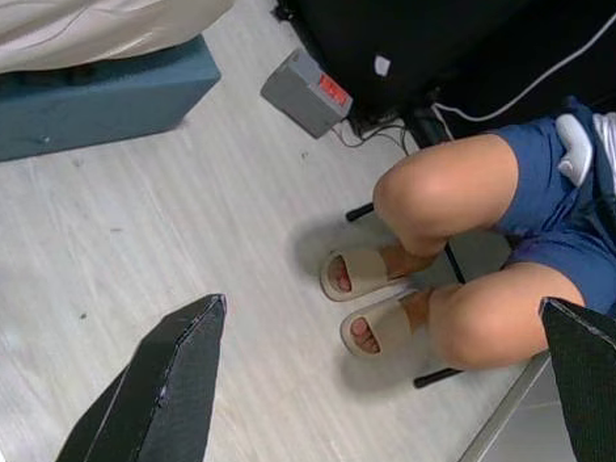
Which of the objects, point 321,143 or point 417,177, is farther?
point 321,143

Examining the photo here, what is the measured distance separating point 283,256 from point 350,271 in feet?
0.462

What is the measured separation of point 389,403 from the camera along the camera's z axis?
109.2 centimetres

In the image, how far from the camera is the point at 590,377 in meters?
0.089

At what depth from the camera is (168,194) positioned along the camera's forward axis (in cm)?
97.5

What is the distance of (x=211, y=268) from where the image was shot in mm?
971

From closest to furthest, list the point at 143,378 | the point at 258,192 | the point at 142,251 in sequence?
the point at 143,378, the point at 142,251, the point at 258,192

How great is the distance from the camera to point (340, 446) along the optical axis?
0.984 metres

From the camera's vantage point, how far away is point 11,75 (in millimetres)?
644

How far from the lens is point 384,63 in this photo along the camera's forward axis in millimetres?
1178

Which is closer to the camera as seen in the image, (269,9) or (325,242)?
(325,242)

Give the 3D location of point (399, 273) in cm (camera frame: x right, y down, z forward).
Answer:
(20.0, 9.4, 115.3)

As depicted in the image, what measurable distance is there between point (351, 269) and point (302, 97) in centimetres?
39.1

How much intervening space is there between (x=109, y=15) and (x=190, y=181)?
43.8cm

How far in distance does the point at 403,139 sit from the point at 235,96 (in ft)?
1.649

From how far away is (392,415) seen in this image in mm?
1085

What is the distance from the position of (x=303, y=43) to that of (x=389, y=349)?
77.2 centimetres

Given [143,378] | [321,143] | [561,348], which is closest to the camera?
[143,378]

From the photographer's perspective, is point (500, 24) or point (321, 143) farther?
point (321, 143)

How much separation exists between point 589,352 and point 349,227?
3.719 ft

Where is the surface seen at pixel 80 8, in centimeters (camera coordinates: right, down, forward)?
(-23.4, -22.9, 56.7)

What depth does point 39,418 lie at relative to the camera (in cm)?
72.7

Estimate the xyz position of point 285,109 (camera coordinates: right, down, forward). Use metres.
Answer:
(-0.051, -0.274, 1.212)
